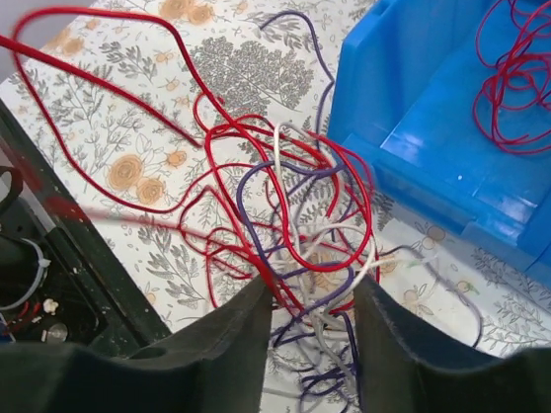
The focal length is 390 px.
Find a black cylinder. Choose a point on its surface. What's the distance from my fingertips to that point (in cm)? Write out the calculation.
Where the fingertips would meet: pixel (312, 282), depth ~ 14.9 cm
Black cylinder: pixel (18, 255), depth ~ 32.6 cm
Forward = object depth - fingertip depth = 32.6 - 14.9 = 17.7 cm
Right of the fingertips ~ -25.2 cm
Down from the fingertips ~ 0.0 cm
Straight-line distance = sqrt(forward**2 + right**2 + down**2) = sqrt(17.7**2 + (-25.2)**2 + 0.0**2) = 30.8 cm
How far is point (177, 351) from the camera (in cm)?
7.4
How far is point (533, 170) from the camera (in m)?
0.282
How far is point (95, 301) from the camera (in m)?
0.338
